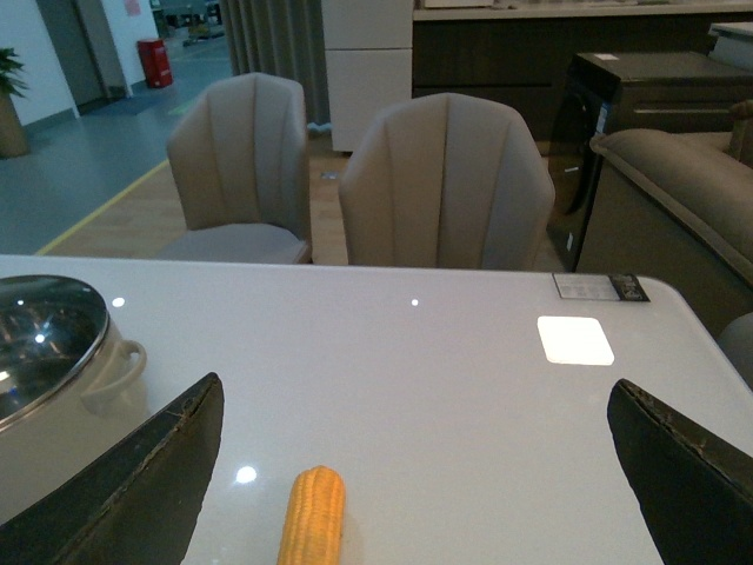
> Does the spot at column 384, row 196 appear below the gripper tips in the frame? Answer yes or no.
No.
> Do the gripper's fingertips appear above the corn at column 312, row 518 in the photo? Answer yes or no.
Yes.
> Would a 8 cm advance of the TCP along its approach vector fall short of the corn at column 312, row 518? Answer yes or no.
Yes.
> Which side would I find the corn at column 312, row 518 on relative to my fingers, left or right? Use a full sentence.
The corn at column 312, row 518 lies to the gripper's left.
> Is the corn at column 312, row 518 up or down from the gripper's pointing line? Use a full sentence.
Move down.
